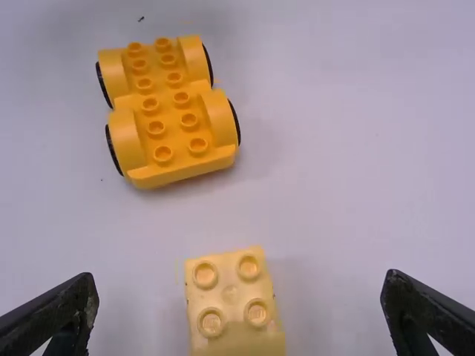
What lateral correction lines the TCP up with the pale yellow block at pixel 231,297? Close to 3 mm left.
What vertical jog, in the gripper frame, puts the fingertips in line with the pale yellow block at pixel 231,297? About 8 mm down.
